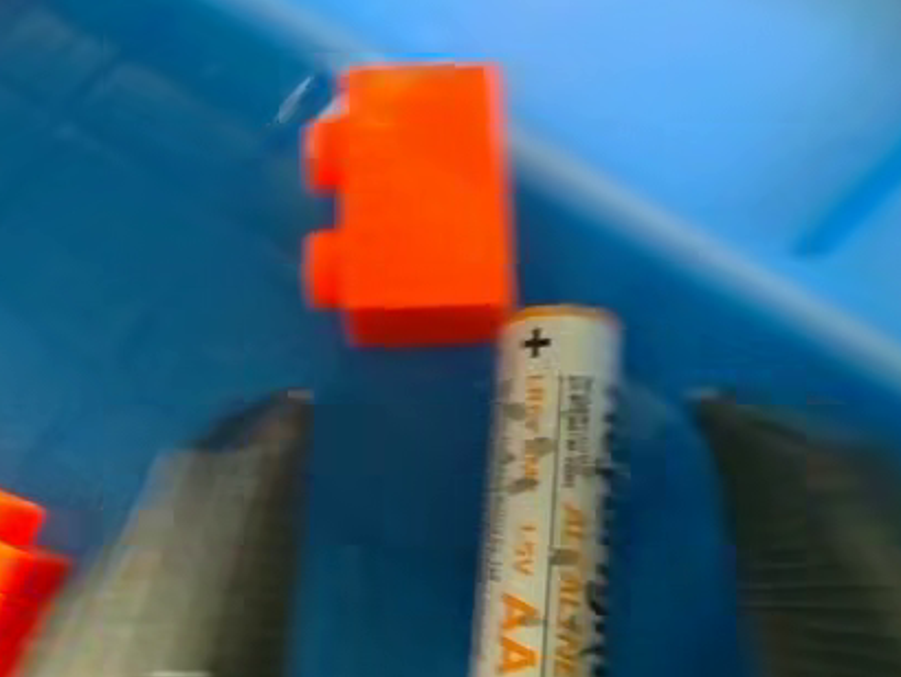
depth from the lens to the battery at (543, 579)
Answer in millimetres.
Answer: Approximately 102 millimetres.
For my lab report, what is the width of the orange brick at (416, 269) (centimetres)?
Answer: Around 2.2 centimetres, I'd say.
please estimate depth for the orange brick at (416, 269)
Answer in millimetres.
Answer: 108 millimetres.
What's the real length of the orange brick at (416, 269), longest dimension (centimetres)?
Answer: I'd guess 3.6 centimetres.
